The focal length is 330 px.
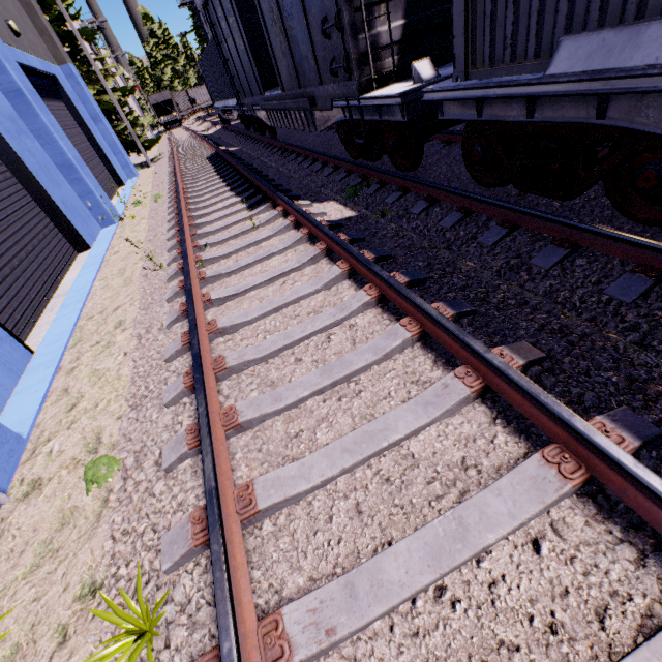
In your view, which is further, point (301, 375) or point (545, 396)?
point (301, 375)

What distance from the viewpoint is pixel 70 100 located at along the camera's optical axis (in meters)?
14.4

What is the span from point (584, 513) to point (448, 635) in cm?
96

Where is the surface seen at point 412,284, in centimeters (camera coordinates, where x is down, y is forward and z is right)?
(-51, 366, 90)

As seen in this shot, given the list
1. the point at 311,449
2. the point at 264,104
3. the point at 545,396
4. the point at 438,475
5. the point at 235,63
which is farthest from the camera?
the point at 235,63

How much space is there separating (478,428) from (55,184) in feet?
37.3

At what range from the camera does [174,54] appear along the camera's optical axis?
235 feet

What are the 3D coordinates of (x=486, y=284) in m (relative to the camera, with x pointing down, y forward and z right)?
(-0.49, 3.53, 1.66)

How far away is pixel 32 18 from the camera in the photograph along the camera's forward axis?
1409 centimetres

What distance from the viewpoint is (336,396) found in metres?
2.84

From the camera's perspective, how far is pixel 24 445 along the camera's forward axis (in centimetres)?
354

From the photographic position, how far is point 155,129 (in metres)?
70.8

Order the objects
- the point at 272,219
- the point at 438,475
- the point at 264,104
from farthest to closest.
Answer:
the point at 264,104, the point at 272,219, the point at 438,475

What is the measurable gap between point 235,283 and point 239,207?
11.7 ft

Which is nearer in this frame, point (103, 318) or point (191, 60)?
point (103, 318)

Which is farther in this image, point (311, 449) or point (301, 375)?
point (301, 375)

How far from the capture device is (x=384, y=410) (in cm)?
260

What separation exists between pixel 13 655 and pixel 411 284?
13.6 ft

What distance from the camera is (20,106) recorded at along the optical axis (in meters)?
8.46

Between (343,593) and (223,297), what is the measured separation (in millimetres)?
3667

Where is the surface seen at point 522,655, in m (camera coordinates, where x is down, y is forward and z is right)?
(1.43, 1.46, 0.85)

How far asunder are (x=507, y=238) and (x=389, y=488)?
10.8ft

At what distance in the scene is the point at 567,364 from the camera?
2486 millimetres
